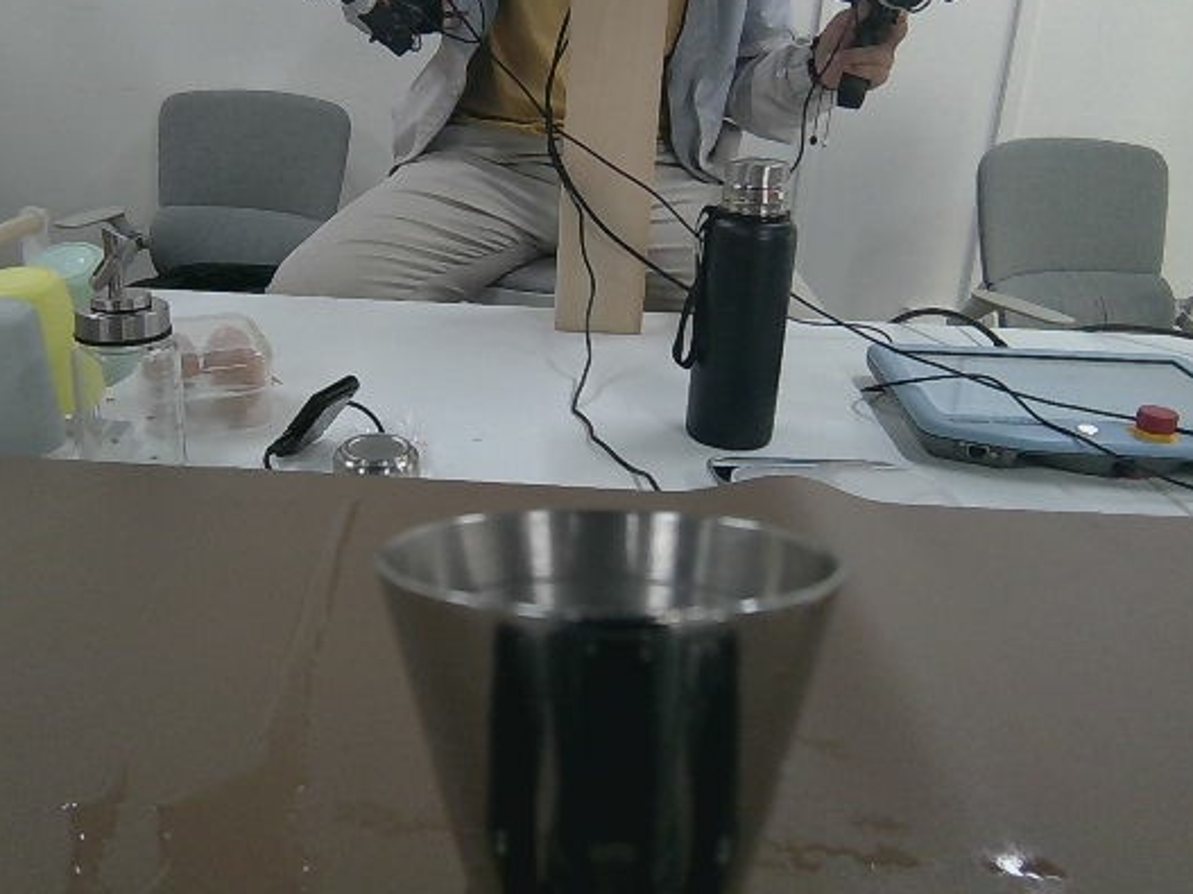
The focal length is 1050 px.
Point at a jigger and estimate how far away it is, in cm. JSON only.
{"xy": [607, 666], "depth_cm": 19.5}
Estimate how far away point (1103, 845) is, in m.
0.313
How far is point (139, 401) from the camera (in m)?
0.582
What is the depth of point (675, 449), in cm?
84.5
